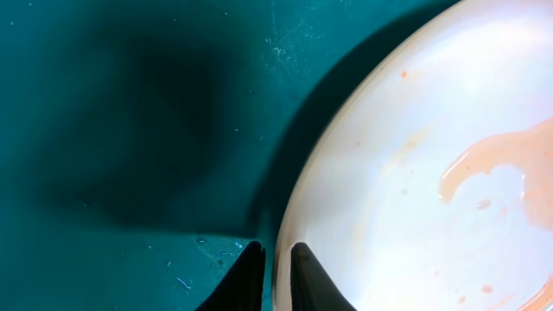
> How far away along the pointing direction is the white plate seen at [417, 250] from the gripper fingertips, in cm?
About 1.6 centimeters
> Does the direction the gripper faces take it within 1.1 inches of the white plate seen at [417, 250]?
No
